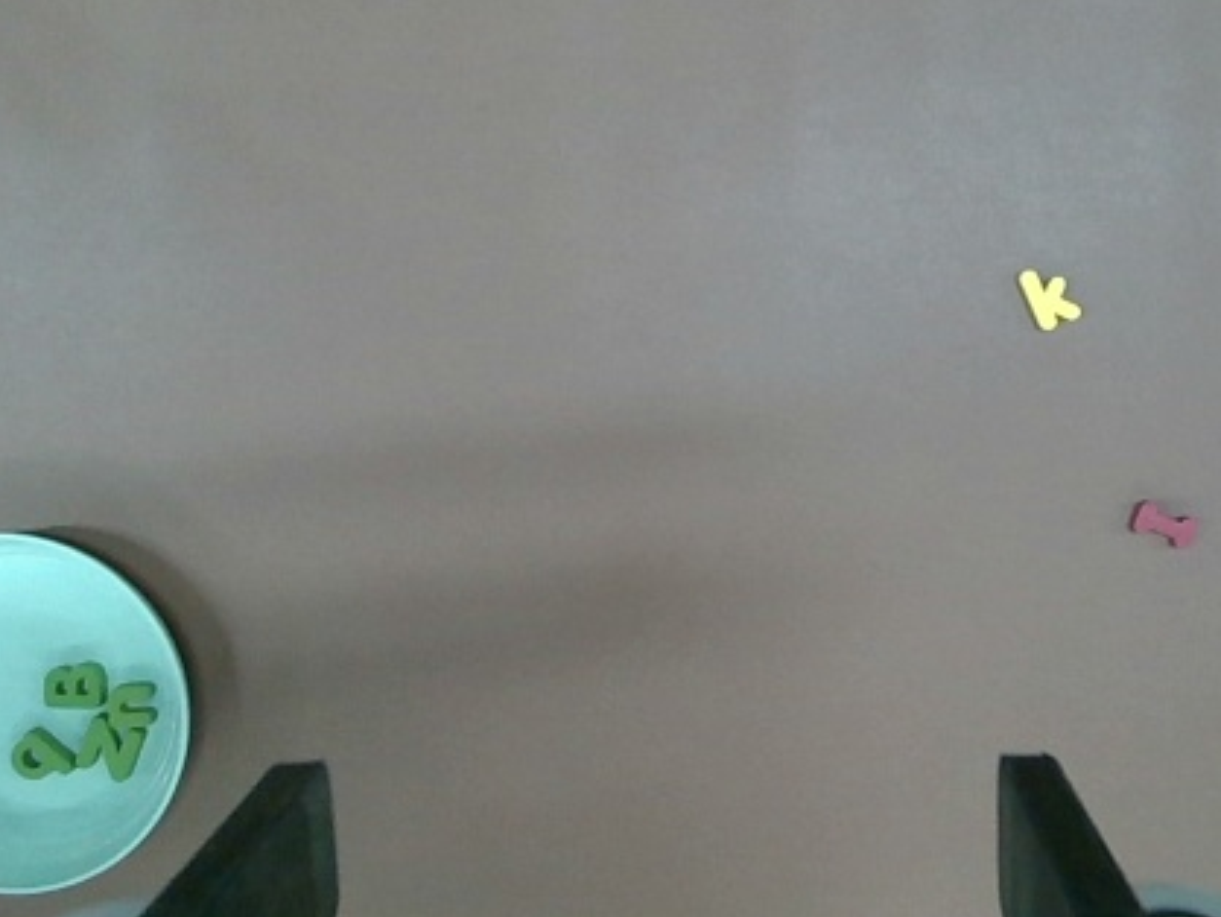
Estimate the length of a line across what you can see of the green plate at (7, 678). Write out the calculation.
Actual size ~ 19.9 cm
Edges: (7, 535), (7, 892)
Size in pixels = 892 - 535 = 357 px
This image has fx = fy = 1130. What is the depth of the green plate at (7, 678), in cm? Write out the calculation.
Depth = focal length * actual size / size in pixels = 1130 * 19.9 / 357 = 63.0 cm
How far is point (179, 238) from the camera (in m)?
0.614
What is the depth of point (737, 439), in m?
0.611
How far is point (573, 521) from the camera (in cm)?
61.6
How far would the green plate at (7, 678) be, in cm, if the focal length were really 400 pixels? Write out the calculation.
Depth = focal length * actual size / size in pixels = 400 * 19.9 / 357 = 22.3 cm
